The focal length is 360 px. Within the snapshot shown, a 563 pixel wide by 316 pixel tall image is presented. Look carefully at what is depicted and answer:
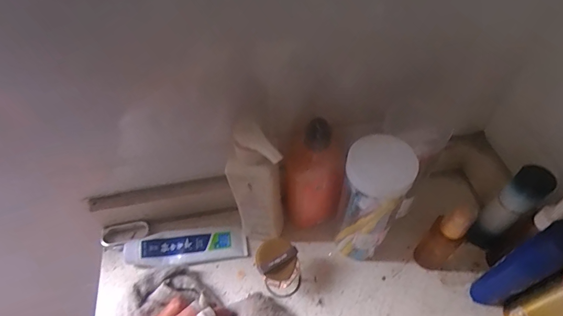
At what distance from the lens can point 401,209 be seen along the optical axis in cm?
49.4

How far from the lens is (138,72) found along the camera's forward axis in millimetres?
528

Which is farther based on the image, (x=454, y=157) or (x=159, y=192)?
(x=454, y=157)

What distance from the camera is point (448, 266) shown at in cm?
49.6

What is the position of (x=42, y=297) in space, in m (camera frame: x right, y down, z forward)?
(-0.542, 0.317, 0.792)

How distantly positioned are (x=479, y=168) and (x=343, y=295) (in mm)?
284

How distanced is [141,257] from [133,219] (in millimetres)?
68

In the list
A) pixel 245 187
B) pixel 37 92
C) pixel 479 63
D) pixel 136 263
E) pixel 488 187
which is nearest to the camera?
pixel 245 187

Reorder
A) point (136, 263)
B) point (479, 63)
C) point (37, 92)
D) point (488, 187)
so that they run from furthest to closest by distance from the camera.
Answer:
point (37, 92) → point (479, 63) → point (488, 187) → point (136, 263)

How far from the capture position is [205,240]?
0.514 meters

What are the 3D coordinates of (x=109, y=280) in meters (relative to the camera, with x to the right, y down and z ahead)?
(-0.246, 0.175, 0.501)

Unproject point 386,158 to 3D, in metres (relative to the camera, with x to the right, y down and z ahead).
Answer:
(0.105, 0.000, 0.358)

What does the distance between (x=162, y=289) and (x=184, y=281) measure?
0.035 m

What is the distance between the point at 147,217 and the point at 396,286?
0.372 metres

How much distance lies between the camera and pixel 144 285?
1.446 feet

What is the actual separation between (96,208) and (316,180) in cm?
32.0

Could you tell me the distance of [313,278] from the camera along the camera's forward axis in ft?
1.636

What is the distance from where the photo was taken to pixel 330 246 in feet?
1.697

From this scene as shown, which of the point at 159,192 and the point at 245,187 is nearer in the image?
the point at 245,187

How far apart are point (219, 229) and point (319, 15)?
1.112 feet

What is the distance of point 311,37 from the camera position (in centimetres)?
50.5

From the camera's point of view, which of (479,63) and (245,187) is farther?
(479,63)

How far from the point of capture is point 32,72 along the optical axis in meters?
0.923
